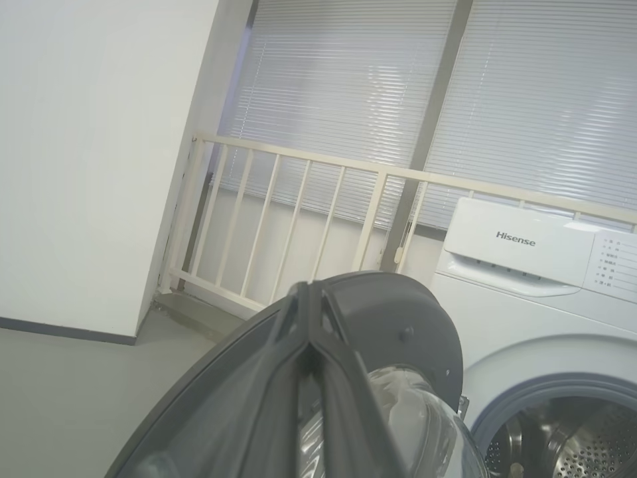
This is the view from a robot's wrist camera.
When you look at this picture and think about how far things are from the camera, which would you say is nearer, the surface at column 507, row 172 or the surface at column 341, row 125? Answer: surface at column 507, row 172
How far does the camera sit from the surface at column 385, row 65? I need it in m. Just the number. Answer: 1.72
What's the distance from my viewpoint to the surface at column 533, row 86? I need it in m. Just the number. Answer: 1.47
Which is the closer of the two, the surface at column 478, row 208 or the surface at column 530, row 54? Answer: surface at column 478, row 208
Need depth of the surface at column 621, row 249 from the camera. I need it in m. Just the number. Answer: 0.43
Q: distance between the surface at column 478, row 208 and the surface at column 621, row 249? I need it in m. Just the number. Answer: 0.20
